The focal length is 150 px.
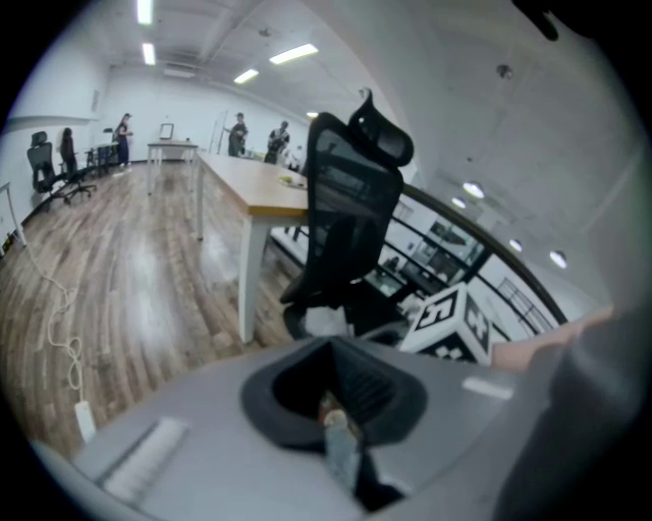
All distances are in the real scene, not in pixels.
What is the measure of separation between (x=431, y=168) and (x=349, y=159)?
5.026 m

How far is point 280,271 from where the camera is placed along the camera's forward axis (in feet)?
4.174

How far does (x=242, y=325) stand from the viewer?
593 mm

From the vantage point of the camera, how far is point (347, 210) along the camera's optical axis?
17.76 inches

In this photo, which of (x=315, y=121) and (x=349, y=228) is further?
(x=349, y=228)

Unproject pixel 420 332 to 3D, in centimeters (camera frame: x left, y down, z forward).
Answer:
(-9.1, 7.0, 12.8)

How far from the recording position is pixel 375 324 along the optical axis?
0.577 metres

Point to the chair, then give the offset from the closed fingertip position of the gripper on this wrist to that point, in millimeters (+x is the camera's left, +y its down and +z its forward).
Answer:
(346,224), offset (-55, -167, 363)

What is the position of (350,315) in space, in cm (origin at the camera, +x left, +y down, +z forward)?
(-9.4, 21.7, 57.4)

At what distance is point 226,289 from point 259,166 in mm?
853

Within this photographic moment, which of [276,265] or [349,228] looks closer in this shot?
[349,228]

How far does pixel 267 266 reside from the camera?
4.125 ft

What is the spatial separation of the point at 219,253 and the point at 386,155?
1347mm

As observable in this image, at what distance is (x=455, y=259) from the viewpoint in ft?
2.583

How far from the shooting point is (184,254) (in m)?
0.967

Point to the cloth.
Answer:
[327,320]

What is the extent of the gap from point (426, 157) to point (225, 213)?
4390 millimetres

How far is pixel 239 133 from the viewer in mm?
2807

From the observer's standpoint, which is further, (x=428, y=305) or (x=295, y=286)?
(x=295, y=286)
